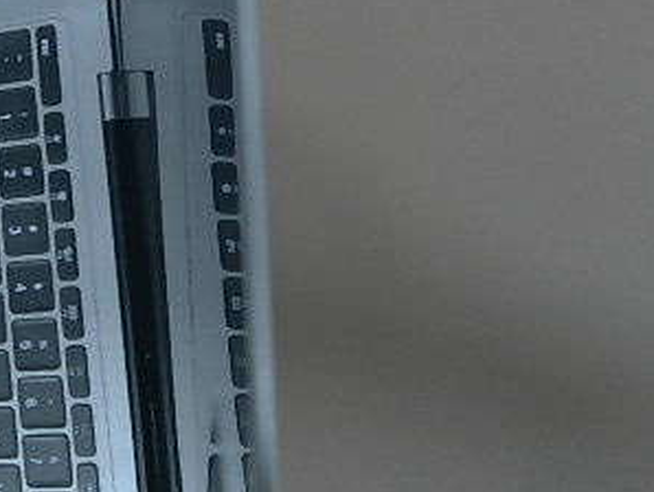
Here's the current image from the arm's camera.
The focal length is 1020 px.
Input: what depth is point (389, 479) at
Report lengths in centimetres. Roughly is fine.
Output: Looks like 37 cm.
Input: Camera distance of point (286, 449) (centimetres)? Roughly is fine.
Output: Its depth is about 37 cm.
Input: How far away from the viewer does point (99, 187) sit (centimetres)? Roughly is fine.
Output: 35 cm, roughly.
Input: Estimate the distance between the camera and point (431, 174). Report lengths in centimetres. Roughly is fine.
Output: Point (431, 174) sits about 36 cm away.
Input: What's the distance from my viewpoint to point (18, 29) (centimetres)? Roughly is fine.
Output: Somewhere near 35 cm.
Input: depth from camera for point (527, 240)
Report lengths in centimetres. Roughly is fine.
Output: Point (527, 240) sits about 36 cm away.
Input: What depth would a depth sensor at the camera report for point (97, 176) (centimetres)? Roughly is fine.
Output: 35 cm, roughly.
